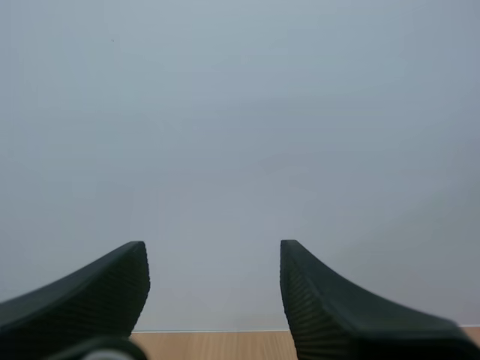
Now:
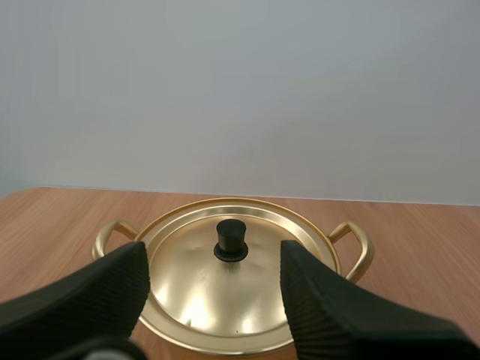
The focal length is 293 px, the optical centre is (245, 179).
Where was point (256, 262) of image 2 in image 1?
out of view
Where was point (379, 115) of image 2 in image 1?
[433, 251]
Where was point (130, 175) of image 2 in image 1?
[161, 317]
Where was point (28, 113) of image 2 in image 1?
[51, 274]
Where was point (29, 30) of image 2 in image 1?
[45, 208]
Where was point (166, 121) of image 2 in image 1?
[194, 272]
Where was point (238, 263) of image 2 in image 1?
out of view
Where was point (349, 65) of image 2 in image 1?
[395, 210]
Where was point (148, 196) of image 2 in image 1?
[181, 338]
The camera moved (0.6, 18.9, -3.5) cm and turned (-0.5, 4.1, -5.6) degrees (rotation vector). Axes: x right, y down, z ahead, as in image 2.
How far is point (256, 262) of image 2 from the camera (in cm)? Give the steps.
In image 1: out of view, so can't triangulate
Estimated depth ≈ 22.1 cm
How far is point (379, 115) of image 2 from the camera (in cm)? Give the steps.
In image 1: (433, 251)
Lens distortion: small
Corrected for the turn = (433, 251) rotated by (0.5, -4.1, 5.6) degrees = (397, 262)
Shift in y = 262 − 115 = 147 px
Pixels from centre = 262 − 179 = 83 px
Depth = (focal length × move down − pixels from centre × move ahead) ÷ shift = (293 × 18.9 − 83 × (-3.5)) ÷ 147 = (5537.7 − (-290.5)) ÷ 147 = 5828.2 ÷ 147 = 39.6 cm
